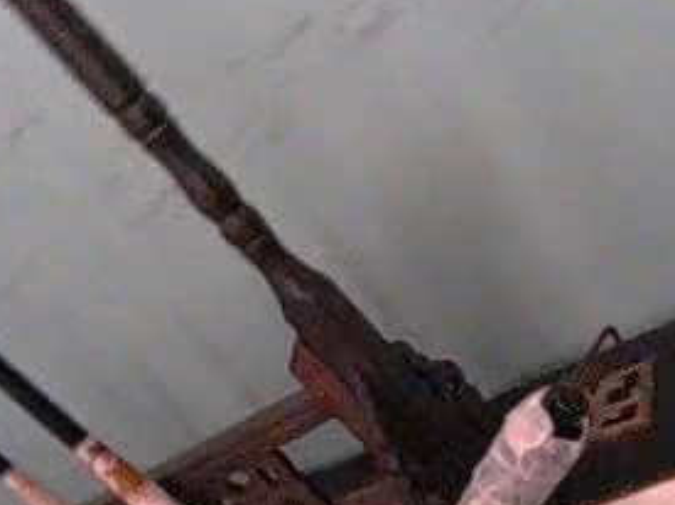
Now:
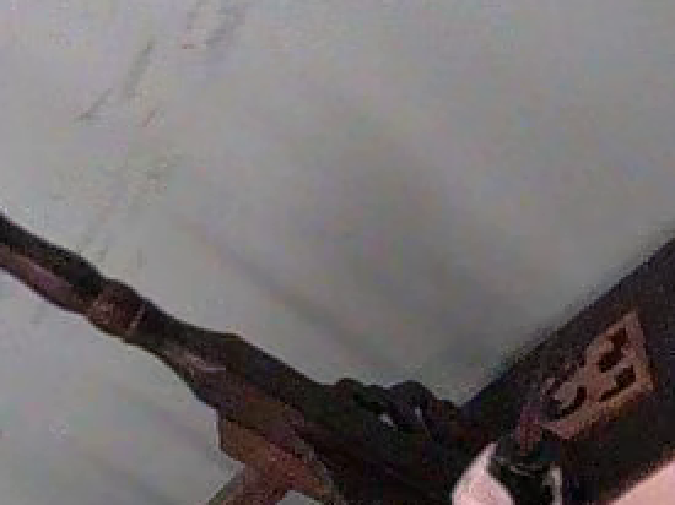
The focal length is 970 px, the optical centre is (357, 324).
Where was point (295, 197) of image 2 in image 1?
[388, 182]
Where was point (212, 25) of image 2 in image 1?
[366, 18]
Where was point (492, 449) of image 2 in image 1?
[549, 390]
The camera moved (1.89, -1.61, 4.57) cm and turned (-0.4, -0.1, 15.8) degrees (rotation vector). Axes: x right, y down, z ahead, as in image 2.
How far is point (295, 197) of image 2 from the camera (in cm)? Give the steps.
Same point in image 1: (388, 182)
Lens distortion: small
Corrected for the turn = (388, 182) rotated by (0.4, 0.1, -15.8) degrees = (349, 172)
Shift in x = 349 - 295 = 54 px
Pixels from centre = 349 - 357 = -8 px
Depth = (focal length * move right - pixels from centre * move ahead) / shift = (970 * 1.89 - (-8) * 4.57) / 54 = (1833.3 - (-36.56)) / 54 = 1869.86 / 54 = 34.6 cm
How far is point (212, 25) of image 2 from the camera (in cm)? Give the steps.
Same point in image 1: (366, 18)
Lens distortion: small
Corrected for the turn = (366, 18) rotated by (0.4, 0.1, -15.8) degrees = (283, 20)
Shift in x = 283 - 212 = 71 px
Pixels from centre = 283 - 357 = -74 px
Depth = (focal length * move right - pixels from centre * move ahead) / shift = (970 * 1.89 - (-74) * 4.57) / 71 = (1833.3 - (-338.18)) / 71 = 2171.48 / 71 = 30.6 cm
